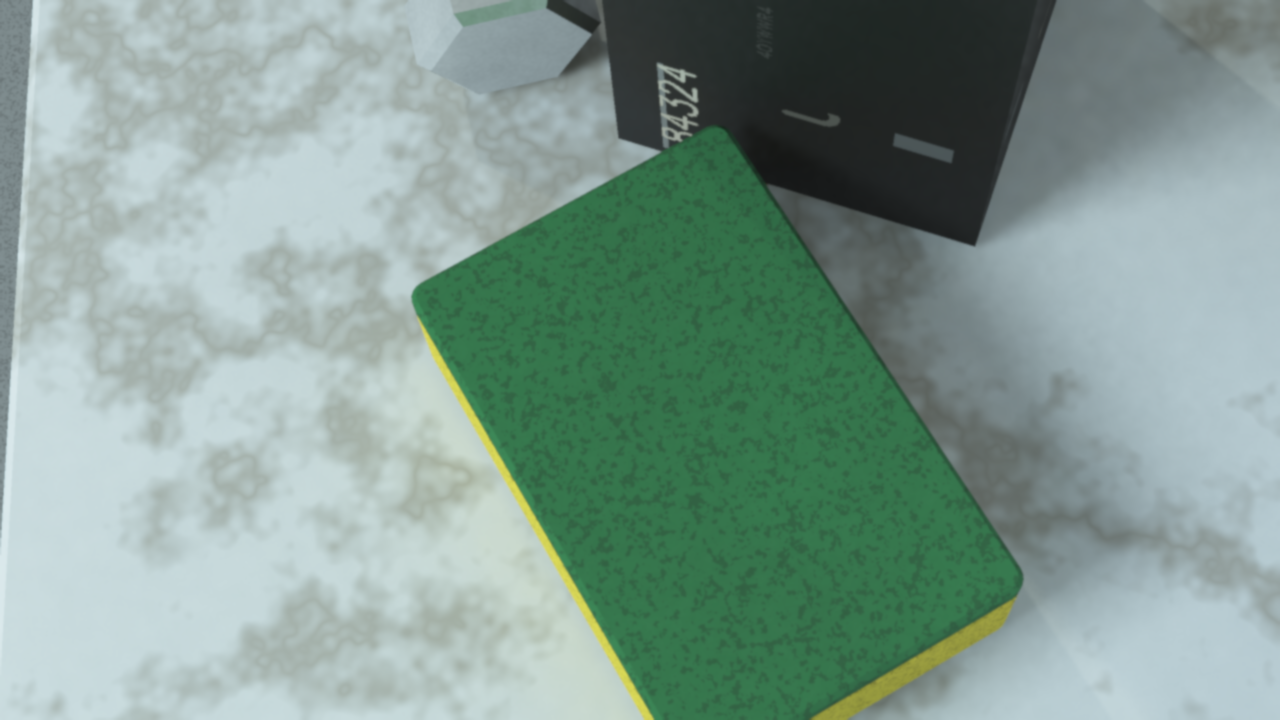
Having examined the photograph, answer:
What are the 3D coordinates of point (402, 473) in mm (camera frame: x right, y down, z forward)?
(-44, 21, 409)

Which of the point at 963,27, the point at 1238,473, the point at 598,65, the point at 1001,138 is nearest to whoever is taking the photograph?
the point at 963,27

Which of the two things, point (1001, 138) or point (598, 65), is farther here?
point (598, 65)

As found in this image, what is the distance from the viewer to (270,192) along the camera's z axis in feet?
1.41

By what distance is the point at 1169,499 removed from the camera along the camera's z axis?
0.40 m

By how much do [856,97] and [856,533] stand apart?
0.07 m

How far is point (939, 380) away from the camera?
411 mm

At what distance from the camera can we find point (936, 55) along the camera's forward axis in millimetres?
356

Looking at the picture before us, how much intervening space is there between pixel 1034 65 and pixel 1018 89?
0.175 feet

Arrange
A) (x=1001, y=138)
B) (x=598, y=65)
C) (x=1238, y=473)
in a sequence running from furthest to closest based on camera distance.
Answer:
1. (x=598, y=65)
2. (x=1238, y=473)
3. (x=1001, y=138)

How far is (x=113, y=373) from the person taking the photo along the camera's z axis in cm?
41.8

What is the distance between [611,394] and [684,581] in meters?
0.04

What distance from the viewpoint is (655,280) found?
0.39 metres

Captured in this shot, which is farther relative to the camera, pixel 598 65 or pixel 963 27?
pixel 598 65

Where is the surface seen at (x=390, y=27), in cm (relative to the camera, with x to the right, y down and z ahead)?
(-5.0, -6.6, 44.1)

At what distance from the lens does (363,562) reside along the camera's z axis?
40.3 cm

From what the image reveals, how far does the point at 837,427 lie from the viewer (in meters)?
0.38

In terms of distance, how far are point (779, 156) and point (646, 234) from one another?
3.6cm

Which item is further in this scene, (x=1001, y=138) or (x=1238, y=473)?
(x=1238, y=473)

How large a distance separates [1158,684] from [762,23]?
13.5 centimetres

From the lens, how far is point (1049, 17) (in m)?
0.42

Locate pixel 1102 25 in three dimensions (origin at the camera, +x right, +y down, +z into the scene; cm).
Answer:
(9.1, -6.6, 43.5)

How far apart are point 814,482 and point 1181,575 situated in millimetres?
73
